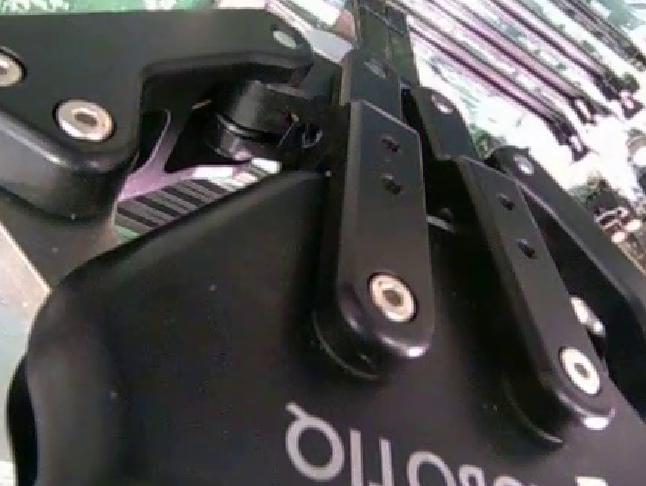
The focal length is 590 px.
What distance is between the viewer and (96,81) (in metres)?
0.07

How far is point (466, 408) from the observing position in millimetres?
66

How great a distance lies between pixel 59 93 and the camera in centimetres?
7.0

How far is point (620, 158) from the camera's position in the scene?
0.725 feet

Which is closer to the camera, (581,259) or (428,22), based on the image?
(581,259)

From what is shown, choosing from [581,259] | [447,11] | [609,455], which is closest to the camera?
[609,455]

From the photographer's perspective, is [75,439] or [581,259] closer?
[75,439]

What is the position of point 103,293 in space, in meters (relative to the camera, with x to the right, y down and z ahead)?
(-0.021, 0.005, 0.055)

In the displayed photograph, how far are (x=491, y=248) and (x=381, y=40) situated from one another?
65mm

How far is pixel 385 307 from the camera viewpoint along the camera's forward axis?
0.206ft

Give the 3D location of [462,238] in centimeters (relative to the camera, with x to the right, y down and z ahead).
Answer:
(2.1, -0.1, 8.9)

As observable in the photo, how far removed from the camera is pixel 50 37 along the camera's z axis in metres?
0.08

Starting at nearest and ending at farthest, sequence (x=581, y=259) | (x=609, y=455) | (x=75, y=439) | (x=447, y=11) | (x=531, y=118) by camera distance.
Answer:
(x=75, y=439), (x=609, y=455), (x=581, y=259), (x=447, y=11), (x=531, y=118)

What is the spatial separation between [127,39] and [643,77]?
0.17 meters

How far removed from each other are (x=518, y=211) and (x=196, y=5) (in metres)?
0.13

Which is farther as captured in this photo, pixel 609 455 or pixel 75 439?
pixel 609 455

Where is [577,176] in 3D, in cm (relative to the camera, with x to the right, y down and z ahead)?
(9.7, -2.5, 22.5)

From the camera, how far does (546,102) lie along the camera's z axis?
0.20 metres

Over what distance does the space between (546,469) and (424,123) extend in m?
0.06

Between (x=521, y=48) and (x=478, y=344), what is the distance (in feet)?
0.46

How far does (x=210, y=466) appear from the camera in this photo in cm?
4.8

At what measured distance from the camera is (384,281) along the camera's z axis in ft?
0.22

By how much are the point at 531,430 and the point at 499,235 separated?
2.7 centimetres
